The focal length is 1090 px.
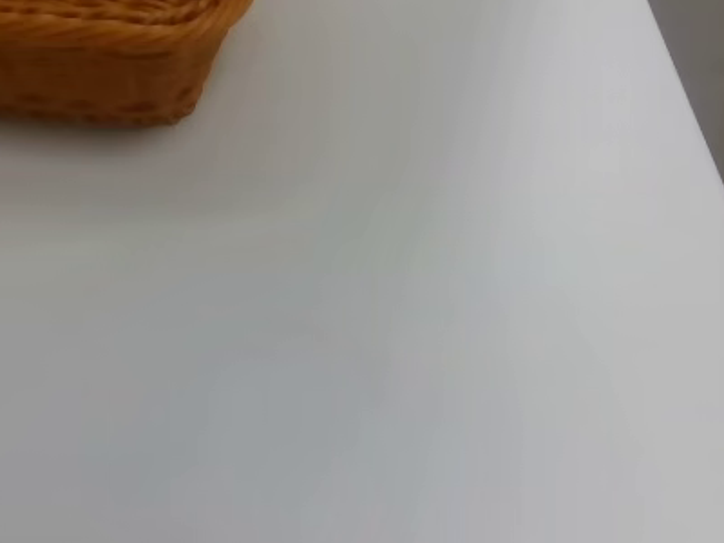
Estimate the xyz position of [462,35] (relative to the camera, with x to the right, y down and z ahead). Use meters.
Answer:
(0.045, -0.105, 0.487)

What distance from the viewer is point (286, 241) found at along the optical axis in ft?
1.349

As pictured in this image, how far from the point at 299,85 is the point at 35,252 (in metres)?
0.137

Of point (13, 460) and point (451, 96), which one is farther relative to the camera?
point (451, 96)

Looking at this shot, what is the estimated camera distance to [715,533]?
335 mm

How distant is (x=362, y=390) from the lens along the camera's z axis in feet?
1.214

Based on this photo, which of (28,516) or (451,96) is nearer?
(28,516)

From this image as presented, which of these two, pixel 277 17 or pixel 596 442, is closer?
pixel 596 442

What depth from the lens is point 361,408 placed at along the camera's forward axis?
14.38 inches

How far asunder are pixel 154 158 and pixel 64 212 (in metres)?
0.043

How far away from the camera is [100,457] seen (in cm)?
35.2

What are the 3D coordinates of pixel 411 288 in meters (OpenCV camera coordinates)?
(0.018, 0.006, 0.399)

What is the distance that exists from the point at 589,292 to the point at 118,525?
0.590 ft

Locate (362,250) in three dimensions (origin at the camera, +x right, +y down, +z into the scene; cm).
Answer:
(0.0, -0.8, 41.0)

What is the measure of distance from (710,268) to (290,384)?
0.155 metres

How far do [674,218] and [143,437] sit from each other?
0.687 ft

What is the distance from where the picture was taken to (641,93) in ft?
1.512

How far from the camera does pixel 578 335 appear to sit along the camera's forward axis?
0.380m

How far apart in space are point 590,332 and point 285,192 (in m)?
0.130

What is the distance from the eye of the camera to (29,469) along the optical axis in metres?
0.349

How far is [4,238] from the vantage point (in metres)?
0.410
